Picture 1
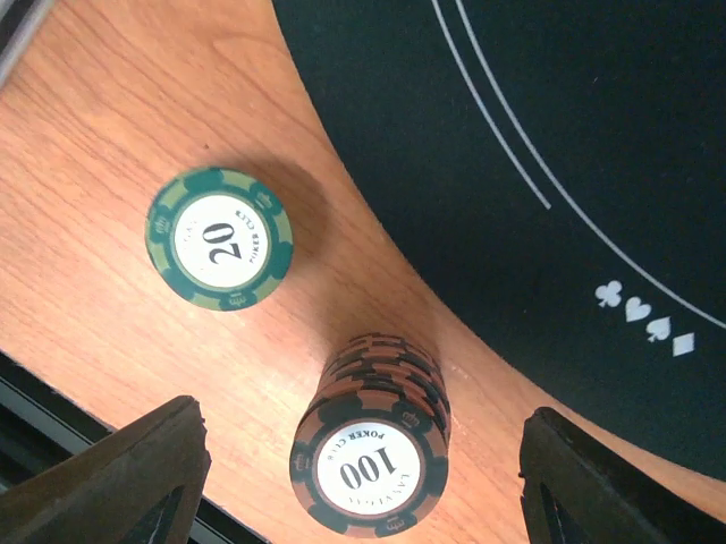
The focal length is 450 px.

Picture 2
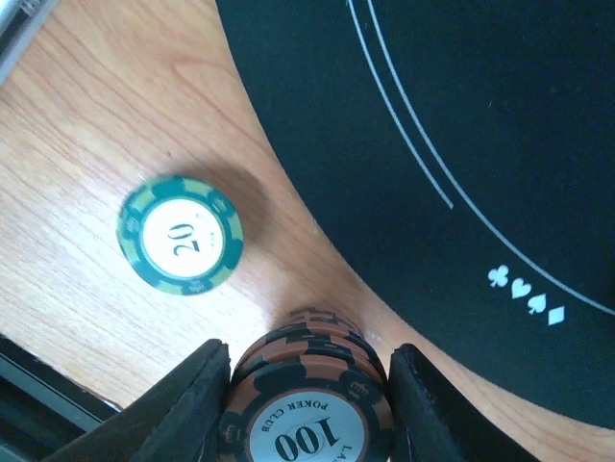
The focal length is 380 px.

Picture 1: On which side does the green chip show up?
left
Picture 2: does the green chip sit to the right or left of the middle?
left
